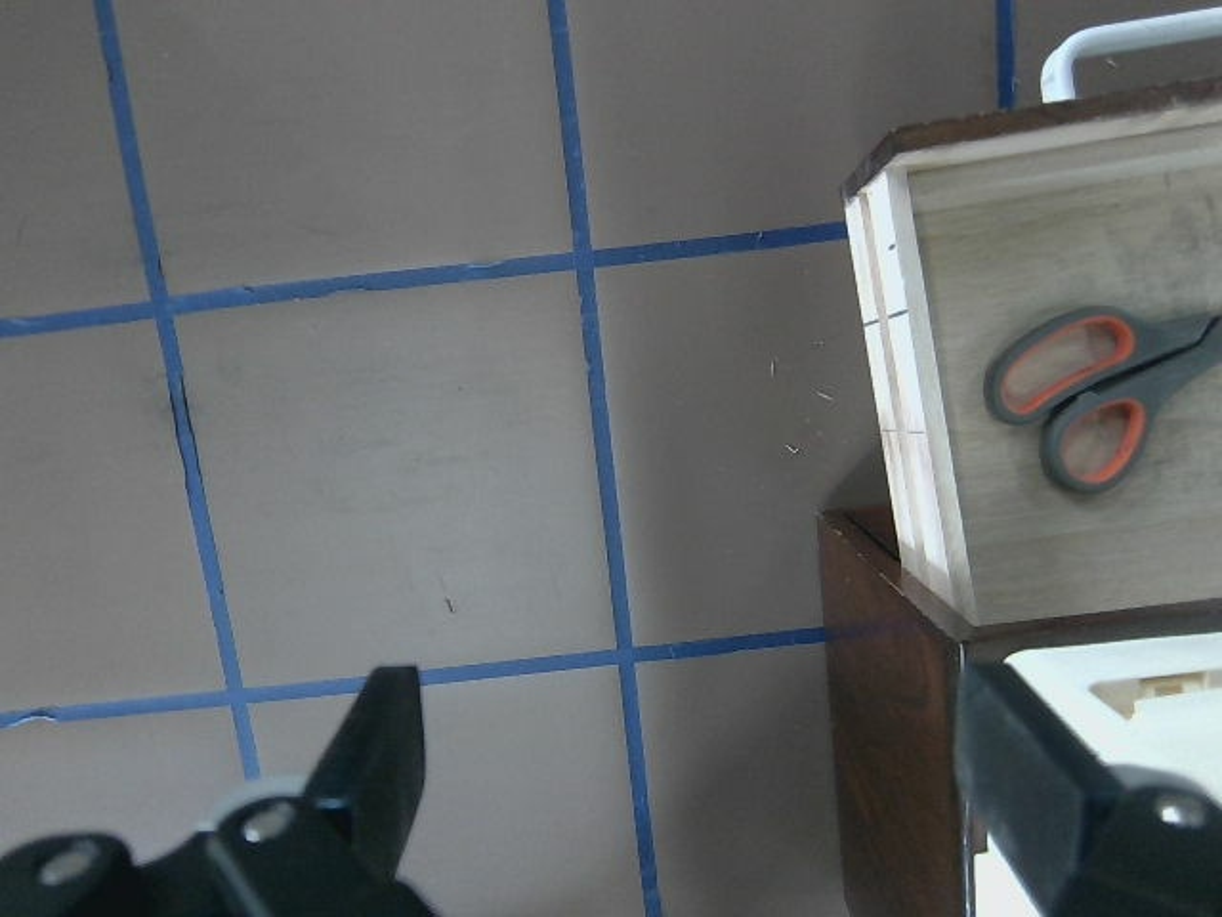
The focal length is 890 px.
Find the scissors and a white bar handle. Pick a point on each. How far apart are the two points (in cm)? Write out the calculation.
Scissors: at (1096, 371), depth ~ 38.4 cm
White bar handle: at (1131, 33), depth ~ 35.3 cm
Offset across the image ~ 13.2 cm
Depth offset = 38.4 - 35.3 = 3.1 cm
Distance = sqrt(offset across the image**2 + depth offset**2) = sqrt(13.2**2 + 3.1**2) = 13.6 cm
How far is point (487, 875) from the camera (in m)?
0.56
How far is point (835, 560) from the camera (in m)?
0.48
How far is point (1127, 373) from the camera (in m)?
0.39
